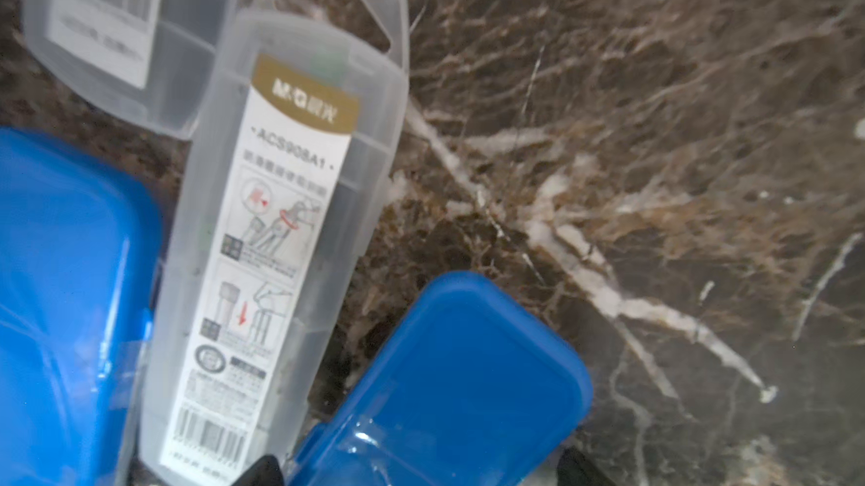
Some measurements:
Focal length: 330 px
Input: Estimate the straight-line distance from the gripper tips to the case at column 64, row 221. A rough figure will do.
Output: The distance separating the case at column 64, row 221 from the fingertips is 12 centimeters.
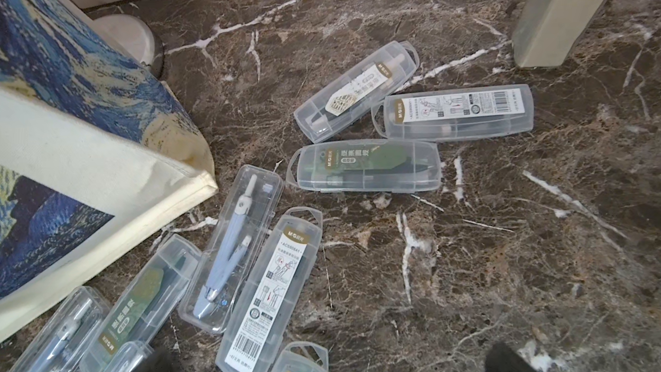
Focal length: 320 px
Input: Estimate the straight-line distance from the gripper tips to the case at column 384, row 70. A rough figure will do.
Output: The distance separating the case at column 384, row 70 from the fingertips is 27 centimeters.
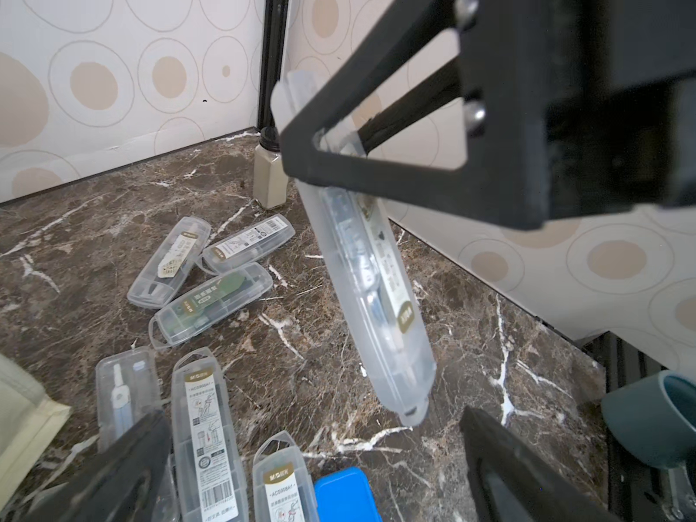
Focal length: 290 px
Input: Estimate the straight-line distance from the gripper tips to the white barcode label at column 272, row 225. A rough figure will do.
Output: The distance separating the white barcode label at column 272, row 225 from the fingertips is 34 centimeters.
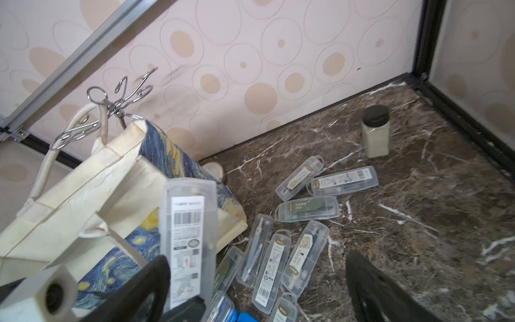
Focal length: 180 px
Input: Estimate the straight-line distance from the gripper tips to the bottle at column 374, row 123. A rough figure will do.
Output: The distance separating the bottle at column 374, row 123 from the fingertips is 34 centimeters.
